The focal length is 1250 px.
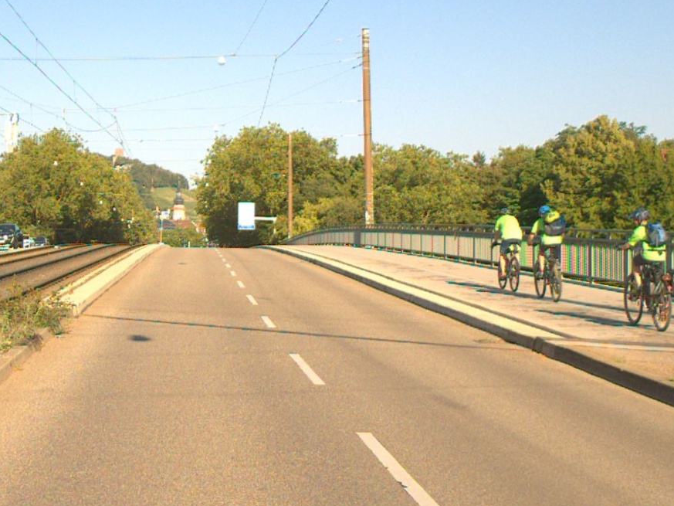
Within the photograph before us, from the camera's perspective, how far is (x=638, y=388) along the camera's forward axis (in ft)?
43.0

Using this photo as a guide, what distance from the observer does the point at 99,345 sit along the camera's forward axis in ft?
53.1

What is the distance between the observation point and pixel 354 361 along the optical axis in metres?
14.8

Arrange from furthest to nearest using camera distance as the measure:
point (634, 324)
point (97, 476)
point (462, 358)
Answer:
point (634, 324), point (462, 358), point (97, 476)

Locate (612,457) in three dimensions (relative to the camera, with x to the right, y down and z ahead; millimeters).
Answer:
(1939, 1380, 9100)

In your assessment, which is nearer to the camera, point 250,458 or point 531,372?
point 250,458

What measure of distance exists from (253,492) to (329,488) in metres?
0.46

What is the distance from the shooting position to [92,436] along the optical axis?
924cm

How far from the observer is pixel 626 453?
9.21m

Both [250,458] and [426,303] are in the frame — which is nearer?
[250,458]

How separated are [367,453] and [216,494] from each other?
1819mm

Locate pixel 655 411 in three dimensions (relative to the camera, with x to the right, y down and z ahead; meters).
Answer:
(2.80, 1.33, 11.41)

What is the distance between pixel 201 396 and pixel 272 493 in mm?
4168

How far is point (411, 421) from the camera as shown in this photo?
10429 millimetres

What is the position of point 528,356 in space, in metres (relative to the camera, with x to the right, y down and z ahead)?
(2.38, 1.23, 15.92)

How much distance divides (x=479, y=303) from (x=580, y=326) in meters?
4.65

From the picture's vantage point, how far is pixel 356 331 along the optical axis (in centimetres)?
1879

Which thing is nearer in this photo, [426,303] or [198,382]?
[198,382]

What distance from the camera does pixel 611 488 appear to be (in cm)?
791

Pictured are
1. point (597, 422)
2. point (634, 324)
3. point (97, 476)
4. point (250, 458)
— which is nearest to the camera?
point (97, 476)

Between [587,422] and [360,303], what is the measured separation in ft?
47.8

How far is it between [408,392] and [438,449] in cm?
293

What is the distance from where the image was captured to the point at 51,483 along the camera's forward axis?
751cm
